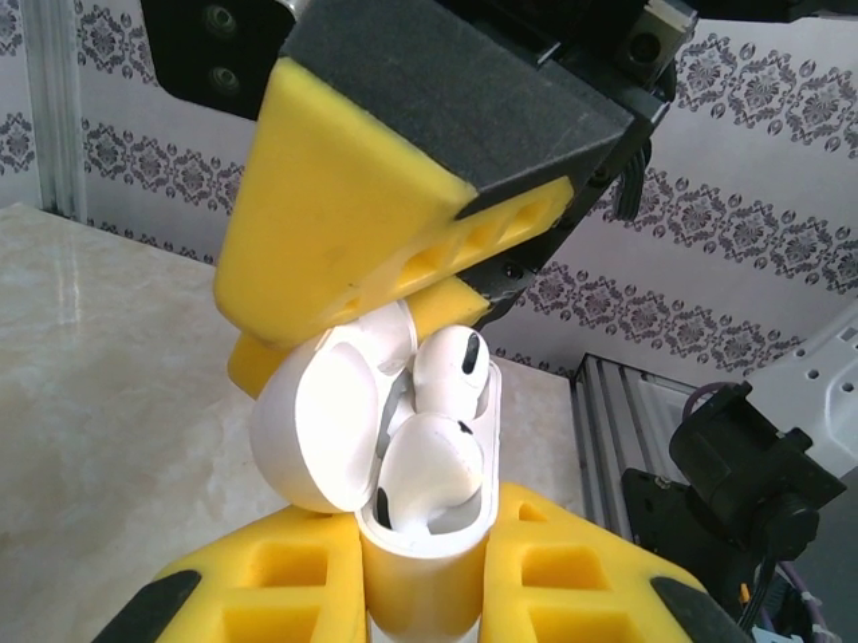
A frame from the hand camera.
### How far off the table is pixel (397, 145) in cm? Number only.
29.1

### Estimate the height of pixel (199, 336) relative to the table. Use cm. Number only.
0.0

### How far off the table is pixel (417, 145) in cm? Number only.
29.1

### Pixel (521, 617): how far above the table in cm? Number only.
25.5

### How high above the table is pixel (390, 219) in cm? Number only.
28.2

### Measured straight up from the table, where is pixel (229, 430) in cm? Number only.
0.0

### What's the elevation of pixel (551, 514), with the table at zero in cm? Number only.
24.9

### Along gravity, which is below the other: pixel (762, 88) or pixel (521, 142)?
pixel (521, 142)

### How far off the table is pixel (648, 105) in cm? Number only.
30.3

